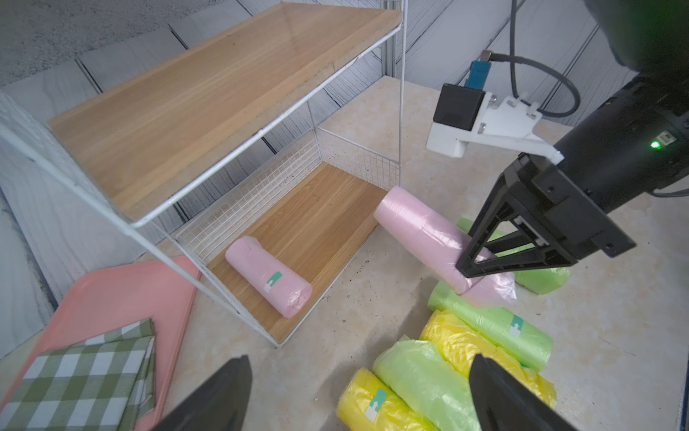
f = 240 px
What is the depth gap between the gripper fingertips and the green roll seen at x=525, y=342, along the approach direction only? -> ~11.4 centimetres.
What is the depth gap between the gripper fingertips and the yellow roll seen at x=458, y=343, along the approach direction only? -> ~11.6 centimetres.
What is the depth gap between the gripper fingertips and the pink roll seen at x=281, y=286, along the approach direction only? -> ~18.0 centimetres.
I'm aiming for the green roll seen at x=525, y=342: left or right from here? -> Right.
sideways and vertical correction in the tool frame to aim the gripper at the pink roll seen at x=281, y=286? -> Left 9.1 centimetres, down 11.2 centimetres.
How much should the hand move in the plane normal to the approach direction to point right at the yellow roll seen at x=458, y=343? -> Right 11.2 centimetres, down 13.1 centimetres.
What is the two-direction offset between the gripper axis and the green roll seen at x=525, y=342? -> Right 18.1 centimetres, down 12.6 centimetres.
